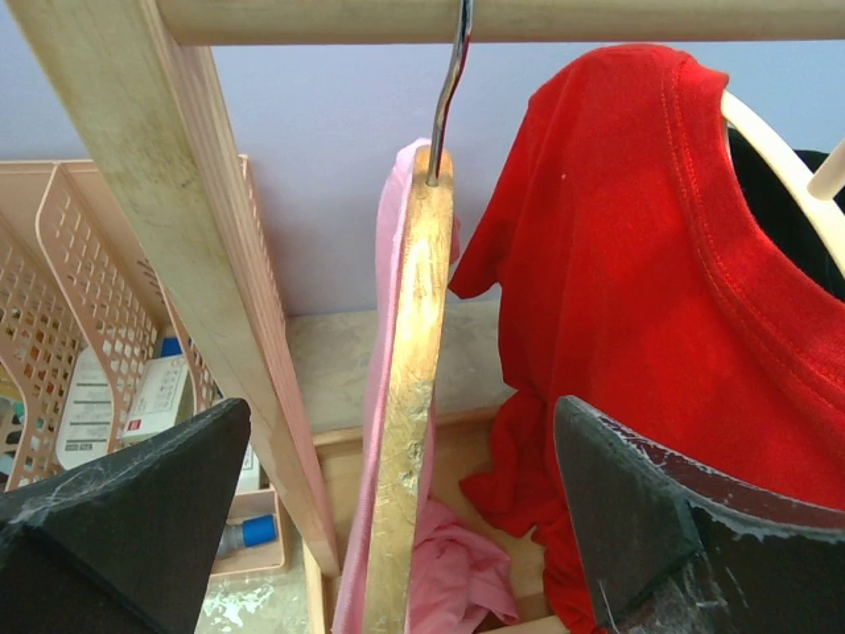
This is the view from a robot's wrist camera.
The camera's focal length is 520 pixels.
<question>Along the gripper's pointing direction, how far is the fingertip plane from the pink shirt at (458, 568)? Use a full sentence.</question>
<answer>Counting only the direction the gripper points, the pink shirt at (458, 568) is ahead of the jaw tips by 78 mm.</answer>
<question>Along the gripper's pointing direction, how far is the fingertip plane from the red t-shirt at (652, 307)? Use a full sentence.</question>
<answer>Counting only the direction the gripper points, the red t-shirt at (652, 307) is ahead of the jaw tips by 86 mm.</answer>
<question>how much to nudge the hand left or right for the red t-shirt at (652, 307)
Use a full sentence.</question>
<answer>To line the gripper up with the red t-shirt at (652, 307), it needs to move 114 mm right.</answer>
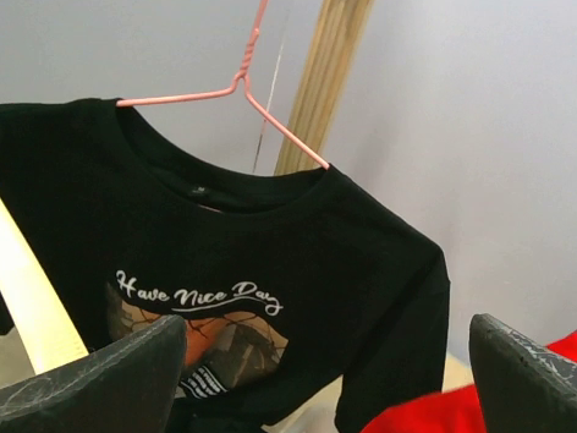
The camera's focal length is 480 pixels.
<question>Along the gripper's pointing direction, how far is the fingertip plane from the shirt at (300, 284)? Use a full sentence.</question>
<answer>Counting only the direction the gripper points, the shirt at (300, 284) is ahead of the jaw tips by 197 mm.</answer>
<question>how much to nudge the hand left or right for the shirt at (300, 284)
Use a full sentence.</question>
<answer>To line the gripper up with the shirt at (300, 284), it needs to move 41 mm left.</answer>
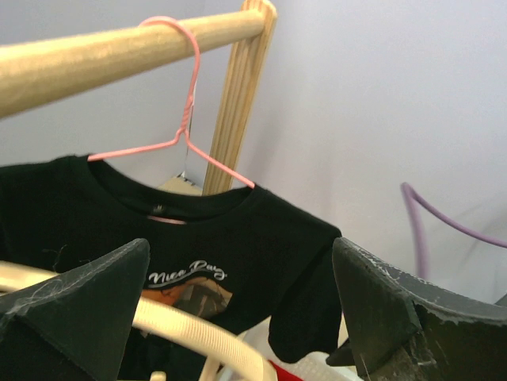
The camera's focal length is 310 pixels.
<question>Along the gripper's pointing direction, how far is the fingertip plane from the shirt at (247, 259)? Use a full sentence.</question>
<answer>Counting only the direction the gripper points, the shirt at (247, 259) is ahead of the jaw tips by 125 mm.</answer>
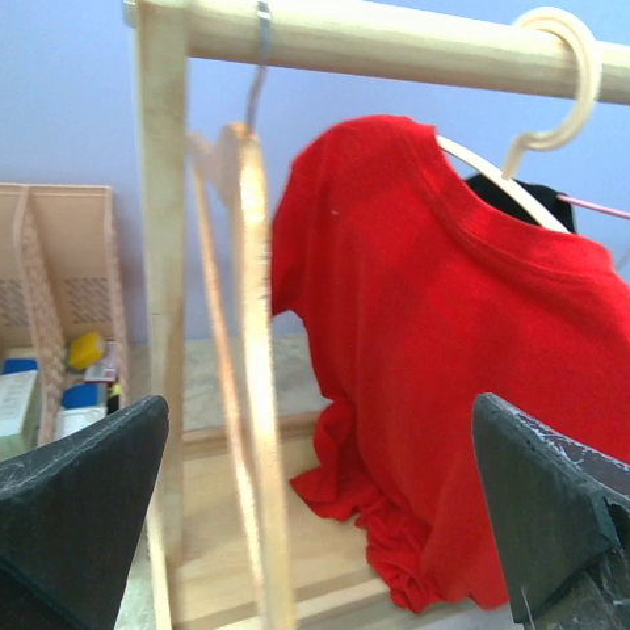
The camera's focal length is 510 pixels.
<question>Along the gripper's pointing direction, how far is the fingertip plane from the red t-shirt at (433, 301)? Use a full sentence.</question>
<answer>Counting only the direction the gripper points, the red t-shirt at (433, 301) is ahead of the jaw tips by 172 mm.</answer>
